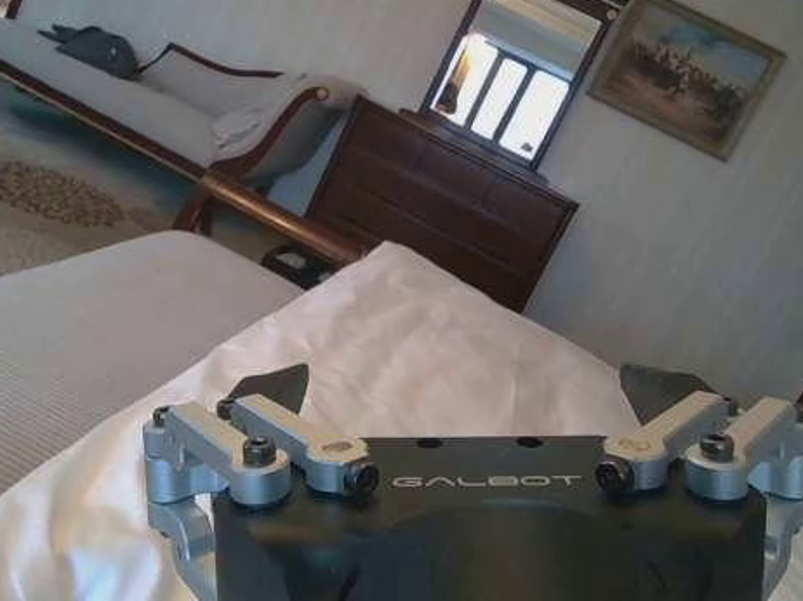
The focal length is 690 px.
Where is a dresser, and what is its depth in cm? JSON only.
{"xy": [404, 181], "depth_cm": 325.0}
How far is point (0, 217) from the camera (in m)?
2.331
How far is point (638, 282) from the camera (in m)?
3.631
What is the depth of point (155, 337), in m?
1.188
